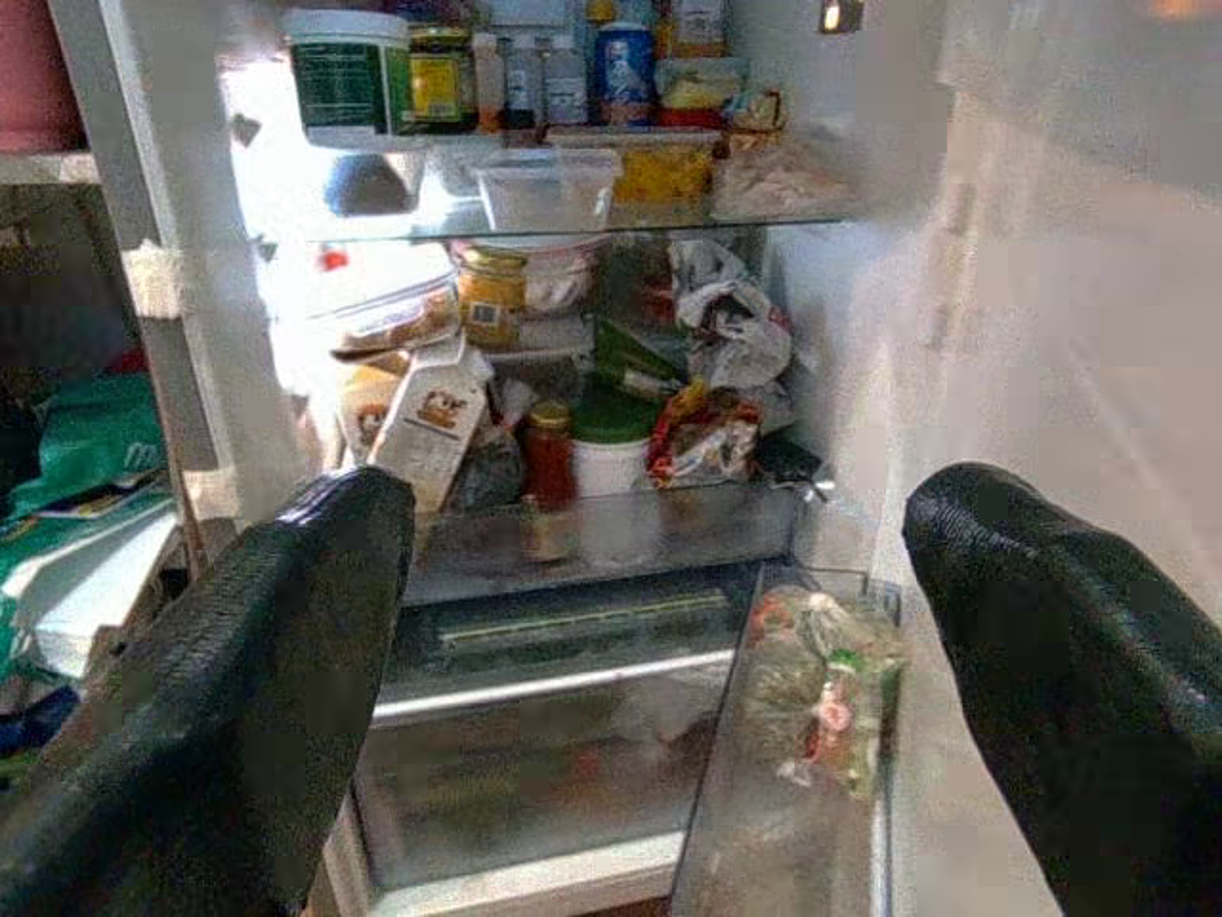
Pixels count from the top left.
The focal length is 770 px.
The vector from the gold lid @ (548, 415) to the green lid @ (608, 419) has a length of 5.8 cm.
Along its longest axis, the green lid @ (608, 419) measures 7.3 cm.
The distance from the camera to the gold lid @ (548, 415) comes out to 69.3 cm.
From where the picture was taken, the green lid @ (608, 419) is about 71.6 cm away.
